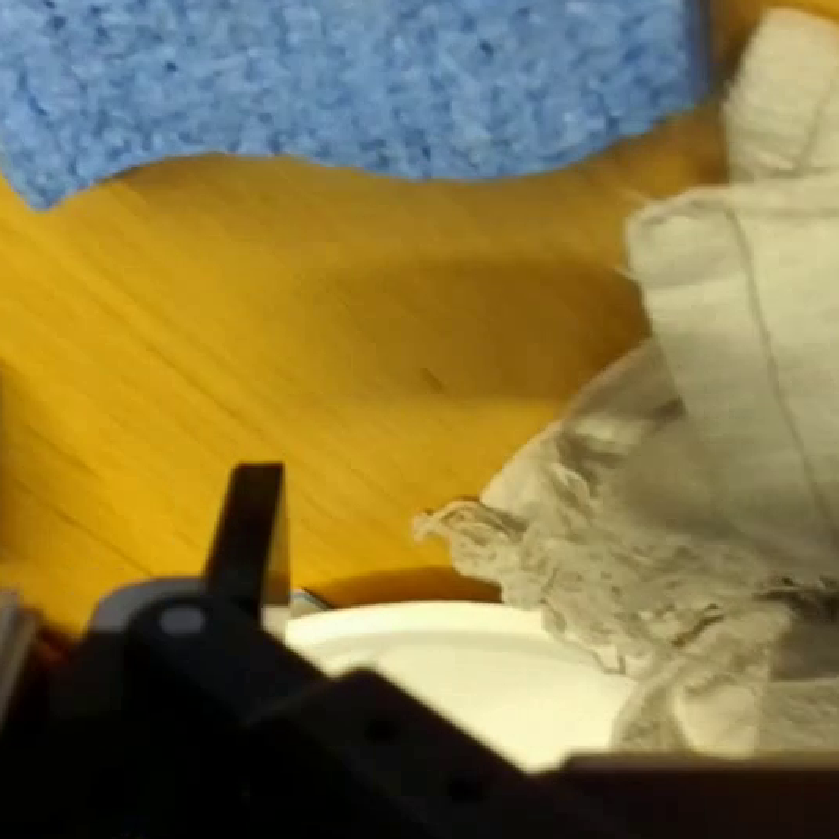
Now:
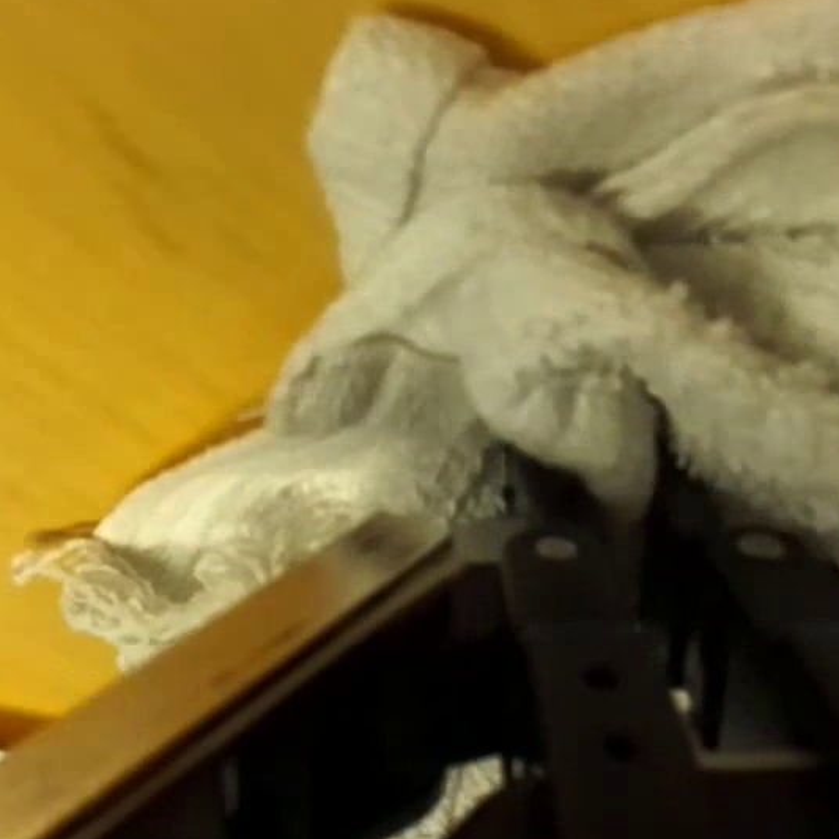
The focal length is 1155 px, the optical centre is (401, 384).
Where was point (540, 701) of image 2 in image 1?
on the gripper
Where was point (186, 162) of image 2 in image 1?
out of view
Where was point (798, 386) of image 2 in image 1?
out of view
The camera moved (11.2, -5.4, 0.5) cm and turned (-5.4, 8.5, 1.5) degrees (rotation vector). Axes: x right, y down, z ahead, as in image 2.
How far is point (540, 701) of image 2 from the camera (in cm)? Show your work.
Same point in image 1: it moves with the camera, so can't triangulate
Estimated depth: about 9.2 cm
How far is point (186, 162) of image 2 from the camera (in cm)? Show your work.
Same point in image 1: out of view, so can't triangulate
Estimated depth: about 15.1 cm
